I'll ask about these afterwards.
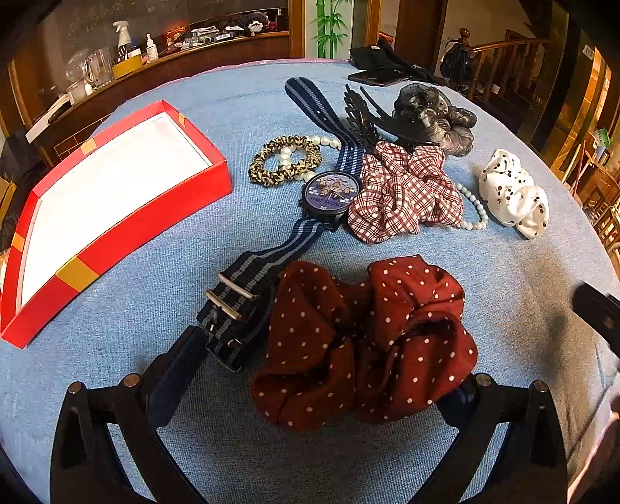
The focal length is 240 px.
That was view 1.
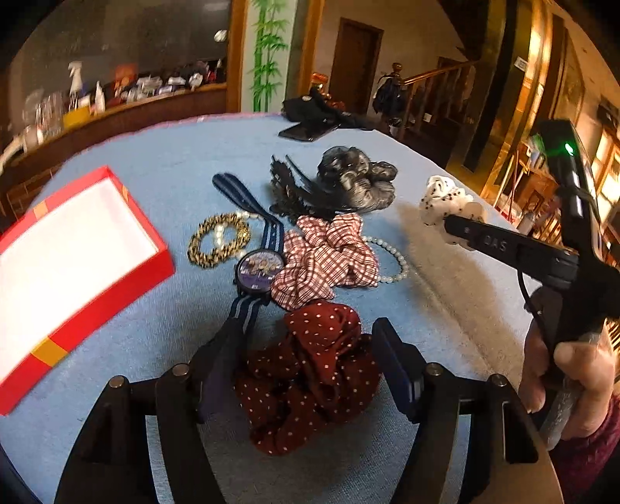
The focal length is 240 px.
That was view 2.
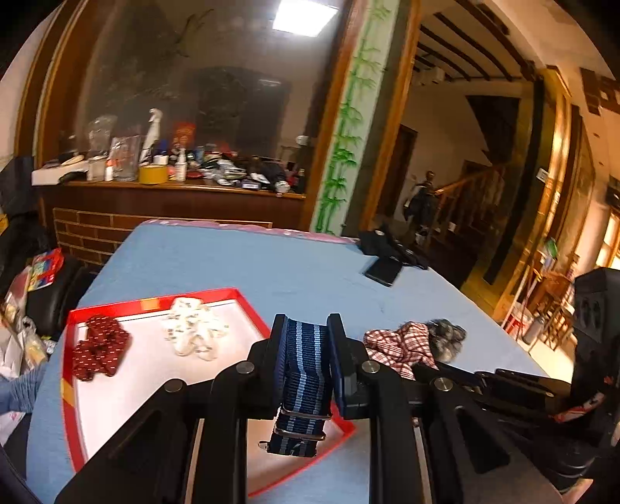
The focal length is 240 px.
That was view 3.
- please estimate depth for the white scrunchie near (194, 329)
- 9.5 inches
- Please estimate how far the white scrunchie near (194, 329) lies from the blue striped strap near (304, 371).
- 7.9 inches
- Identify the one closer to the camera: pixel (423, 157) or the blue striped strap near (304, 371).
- The blue striped strap near (304, 371)
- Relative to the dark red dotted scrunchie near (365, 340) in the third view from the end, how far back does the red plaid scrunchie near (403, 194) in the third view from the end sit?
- 1.4 inches
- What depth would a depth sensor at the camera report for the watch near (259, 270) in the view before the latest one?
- 6.9 inches
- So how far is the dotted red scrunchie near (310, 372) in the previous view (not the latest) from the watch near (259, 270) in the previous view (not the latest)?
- 3.6 inches
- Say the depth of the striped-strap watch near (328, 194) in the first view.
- 5.9 inches
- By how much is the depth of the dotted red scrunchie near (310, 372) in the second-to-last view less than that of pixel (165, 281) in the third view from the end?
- 0.8 inches
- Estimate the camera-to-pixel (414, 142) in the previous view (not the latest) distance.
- 93.8 inches
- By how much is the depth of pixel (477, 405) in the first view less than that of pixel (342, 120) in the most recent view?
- 31.7 inches
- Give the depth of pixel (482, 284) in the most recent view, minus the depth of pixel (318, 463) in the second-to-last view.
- 62.4 inches
